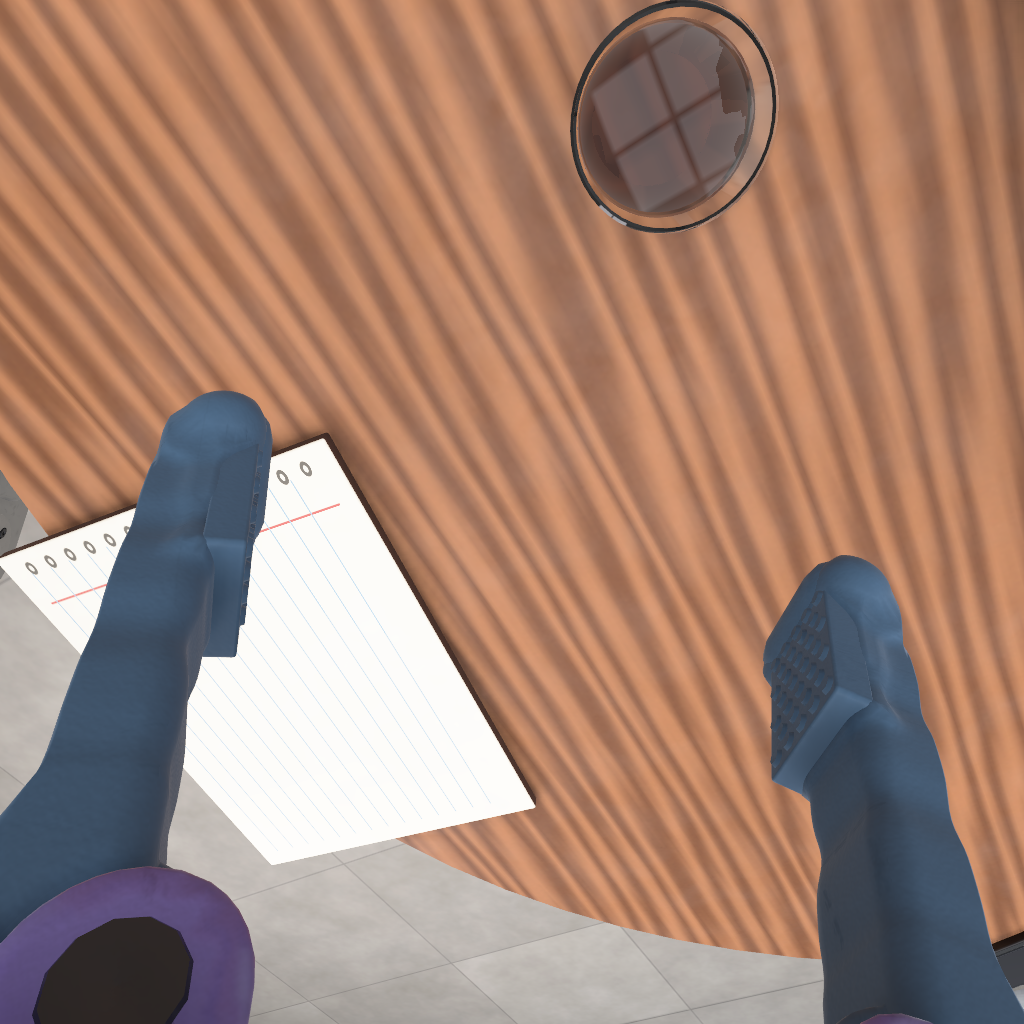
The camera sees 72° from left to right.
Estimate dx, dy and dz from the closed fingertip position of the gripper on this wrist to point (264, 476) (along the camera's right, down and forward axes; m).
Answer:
(-0.048, -0.011, -0.013)

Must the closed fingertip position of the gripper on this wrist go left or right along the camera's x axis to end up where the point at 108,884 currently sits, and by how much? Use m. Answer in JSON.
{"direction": "left", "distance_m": 0.035}

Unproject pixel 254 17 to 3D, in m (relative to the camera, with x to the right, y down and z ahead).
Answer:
(-0.120, -0.230, 0.325)

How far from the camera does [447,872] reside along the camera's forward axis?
190.3 cm

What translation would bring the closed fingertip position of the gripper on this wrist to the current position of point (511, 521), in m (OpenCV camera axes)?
(-0.005, 0.001, 0.321)

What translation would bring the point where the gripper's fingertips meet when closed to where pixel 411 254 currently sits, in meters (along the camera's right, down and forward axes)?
(-0.059, -0.143, 0.240)

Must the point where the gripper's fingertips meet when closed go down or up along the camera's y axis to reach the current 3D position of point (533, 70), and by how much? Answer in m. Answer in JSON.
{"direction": "up", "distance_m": 0.213}

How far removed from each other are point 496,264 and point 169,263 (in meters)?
0.179

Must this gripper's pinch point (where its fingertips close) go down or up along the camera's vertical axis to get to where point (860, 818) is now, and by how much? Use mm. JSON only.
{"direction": "down", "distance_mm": 35}

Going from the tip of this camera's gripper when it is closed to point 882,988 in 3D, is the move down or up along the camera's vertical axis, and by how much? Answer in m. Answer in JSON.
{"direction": "down", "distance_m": 0.043}

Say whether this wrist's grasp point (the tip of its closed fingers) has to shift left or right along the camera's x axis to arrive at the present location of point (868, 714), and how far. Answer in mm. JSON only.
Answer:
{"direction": "right", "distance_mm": 46}

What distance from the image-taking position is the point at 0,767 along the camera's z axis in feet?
5.798

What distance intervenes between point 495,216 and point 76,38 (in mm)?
213

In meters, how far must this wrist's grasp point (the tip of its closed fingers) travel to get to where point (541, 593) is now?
0.354

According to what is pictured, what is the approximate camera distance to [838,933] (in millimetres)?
83

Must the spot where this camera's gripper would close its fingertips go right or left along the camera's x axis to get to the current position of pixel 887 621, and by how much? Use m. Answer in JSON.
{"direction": "right", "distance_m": 0.060}

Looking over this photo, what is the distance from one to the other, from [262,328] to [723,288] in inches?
10.14

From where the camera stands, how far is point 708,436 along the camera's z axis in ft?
1.380

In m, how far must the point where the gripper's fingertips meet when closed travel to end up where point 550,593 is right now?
0.354

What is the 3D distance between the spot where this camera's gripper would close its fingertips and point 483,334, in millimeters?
281
